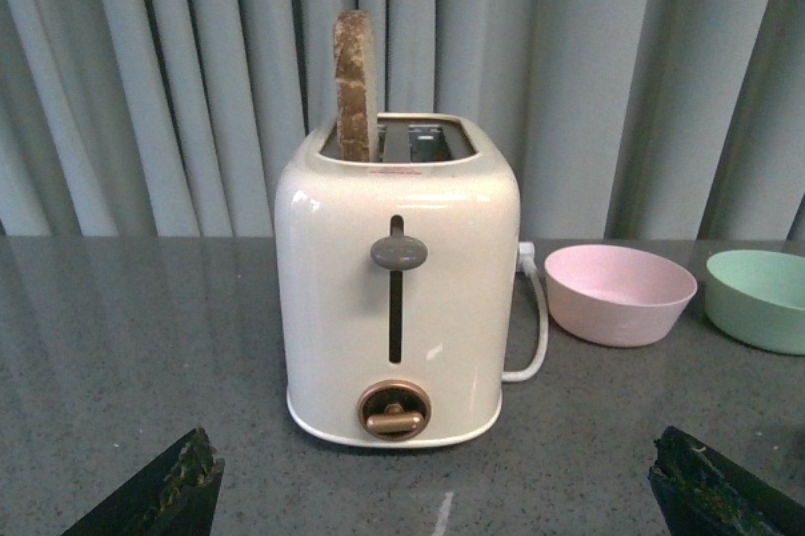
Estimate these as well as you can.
**Is the green bowl at (739, 306) inside 7 inches of the manipulator's finger tips?**
No

**Tell me how much farther the gripper must advance to line up with the pink bowl at (628, 282). Measure in inches.**
14.0 inches

**tool tip to the toaster at (397, 246), distance please
Measure in inches.**
5.1 inches

